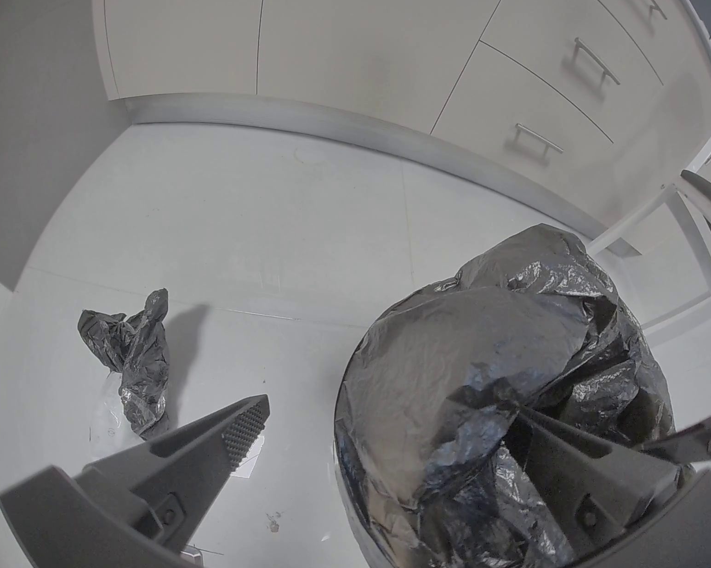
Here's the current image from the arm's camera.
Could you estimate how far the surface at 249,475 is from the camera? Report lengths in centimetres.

about 21.6 cm

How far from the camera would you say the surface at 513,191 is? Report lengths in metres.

about 0.595 m

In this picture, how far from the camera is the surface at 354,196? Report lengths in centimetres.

about 45.6 cm

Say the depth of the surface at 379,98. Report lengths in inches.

about 15.5 in

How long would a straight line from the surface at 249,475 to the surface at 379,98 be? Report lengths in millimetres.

about 636 mm

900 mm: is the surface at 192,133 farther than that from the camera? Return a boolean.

false

